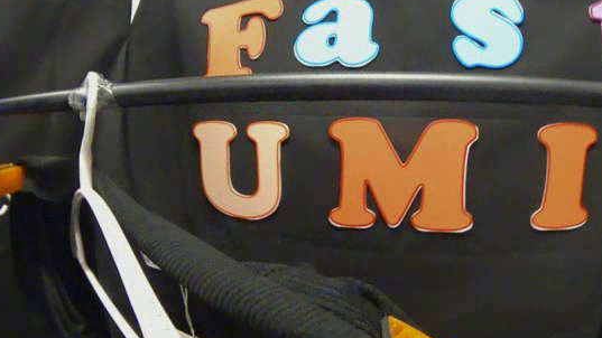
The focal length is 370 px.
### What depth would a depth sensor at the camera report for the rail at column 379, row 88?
0.225 m

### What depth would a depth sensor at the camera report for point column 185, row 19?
1.133 m

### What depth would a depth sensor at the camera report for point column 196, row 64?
1.110 m

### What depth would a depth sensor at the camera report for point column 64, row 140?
0.994 m

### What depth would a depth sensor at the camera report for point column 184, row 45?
1.127 m

